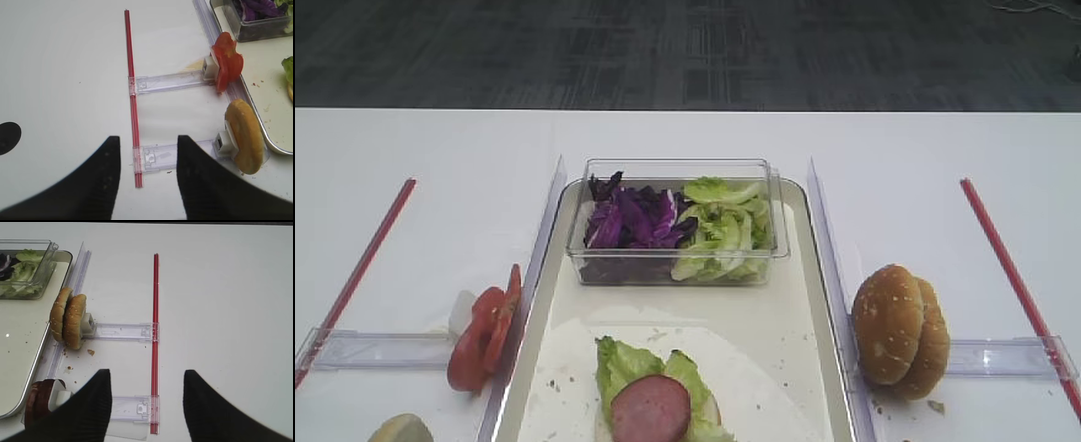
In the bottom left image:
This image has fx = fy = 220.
the bun tops near (69, 318) approach-axis distance ahead of gripper: 21.3 cm
the bun tops near (69, 318) side relative to gripper (left/right): Left
